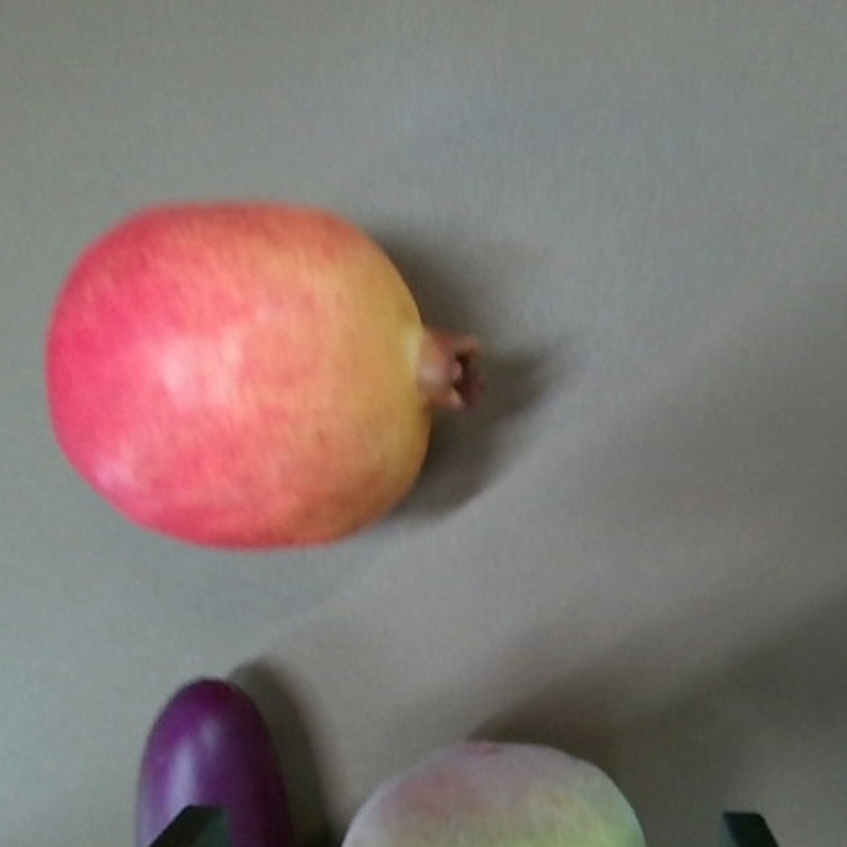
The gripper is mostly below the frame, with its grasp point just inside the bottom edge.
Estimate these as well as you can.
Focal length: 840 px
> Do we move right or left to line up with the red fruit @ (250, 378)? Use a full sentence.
The red fruit @ (250, 378) is positioned to the gripper's left.
